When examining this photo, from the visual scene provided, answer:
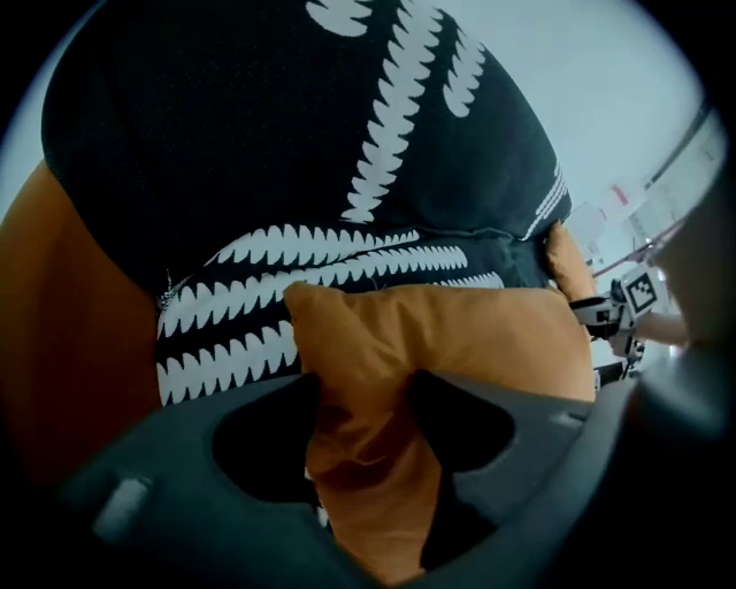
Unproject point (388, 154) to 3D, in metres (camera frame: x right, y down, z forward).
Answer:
(0.020, -0.132, 0.141)

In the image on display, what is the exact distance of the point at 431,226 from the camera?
10.79 inches

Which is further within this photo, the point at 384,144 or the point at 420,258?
the point at 420,258

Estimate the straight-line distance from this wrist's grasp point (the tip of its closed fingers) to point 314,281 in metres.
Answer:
0.118

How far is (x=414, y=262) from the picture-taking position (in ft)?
0.793

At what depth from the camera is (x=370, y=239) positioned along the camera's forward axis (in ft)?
0.742

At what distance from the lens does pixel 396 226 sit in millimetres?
242

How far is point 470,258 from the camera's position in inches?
12.34

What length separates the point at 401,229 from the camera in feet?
0.823

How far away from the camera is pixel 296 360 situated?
6.04 inches

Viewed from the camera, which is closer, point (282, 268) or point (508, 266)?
point (282, 268)

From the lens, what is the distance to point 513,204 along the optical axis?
302 millimetres

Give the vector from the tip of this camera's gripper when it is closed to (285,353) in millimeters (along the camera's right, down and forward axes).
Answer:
(-86, 6, 42)

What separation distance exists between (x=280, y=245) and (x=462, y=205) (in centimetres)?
28.0

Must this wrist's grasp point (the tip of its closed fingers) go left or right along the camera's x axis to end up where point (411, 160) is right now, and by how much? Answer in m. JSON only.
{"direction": "right", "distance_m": 0.038}

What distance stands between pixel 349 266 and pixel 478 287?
24.2 centimetres

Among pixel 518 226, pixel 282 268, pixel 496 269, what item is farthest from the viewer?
pixel 518 226

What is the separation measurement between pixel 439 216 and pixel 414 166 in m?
0.117

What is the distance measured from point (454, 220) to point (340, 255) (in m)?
0.218

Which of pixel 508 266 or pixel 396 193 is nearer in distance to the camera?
pixel 396 193

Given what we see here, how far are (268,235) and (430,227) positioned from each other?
0.804ft

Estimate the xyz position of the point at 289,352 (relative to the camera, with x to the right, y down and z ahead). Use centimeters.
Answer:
(-7.5, 5.8, 15.3)

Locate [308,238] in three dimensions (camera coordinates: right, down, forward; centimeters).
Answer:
(-6.7, -6.1, 18.8)

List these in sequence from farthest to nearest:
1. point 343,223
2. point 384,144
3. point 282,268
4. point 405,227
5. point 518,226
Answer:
point 518,226
point 405,227
point 343,223
point 282,268
point 384,144

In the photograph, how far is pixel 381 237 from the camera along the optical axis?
0.235 m

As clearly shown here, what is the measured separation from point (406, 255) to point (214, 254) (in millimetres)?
239
